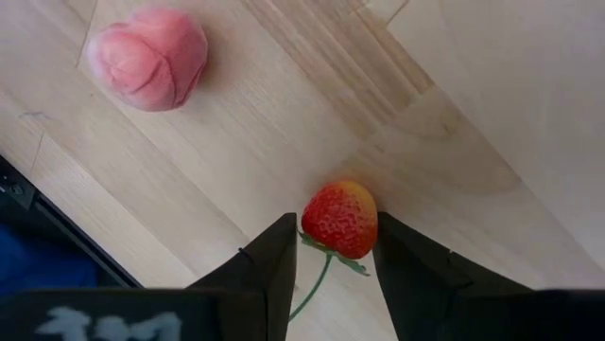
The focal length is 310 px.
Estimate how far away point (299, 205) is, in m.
0.114
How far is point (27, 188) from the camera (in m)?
0.172
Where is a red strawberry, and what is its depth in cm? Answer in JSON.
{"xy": [340, 220], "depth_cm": 9.4}
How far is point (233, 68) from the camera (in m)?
0.100
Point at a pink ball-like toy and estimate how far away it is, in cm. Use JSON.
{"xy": [147, 57], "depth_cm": 8.3}
